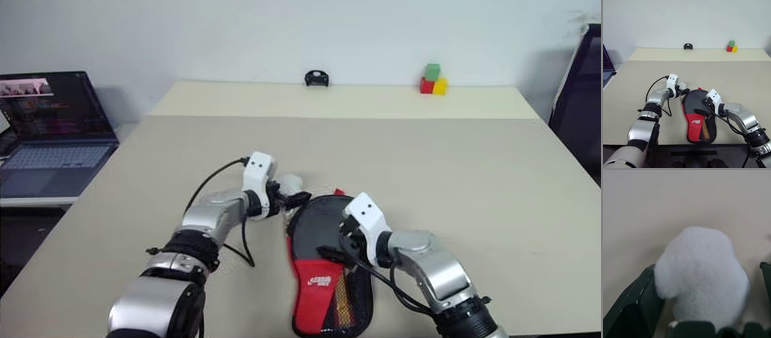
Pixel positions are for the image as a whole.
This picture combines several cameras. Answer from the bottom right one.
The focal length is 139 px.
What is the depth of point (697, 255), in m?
0.07
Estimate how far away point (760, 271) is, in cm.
11.1
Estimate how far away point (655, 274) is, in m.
0.07
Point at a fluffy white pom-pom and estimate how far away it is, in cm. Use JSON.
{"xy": [702, 275], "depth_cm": 6.9}
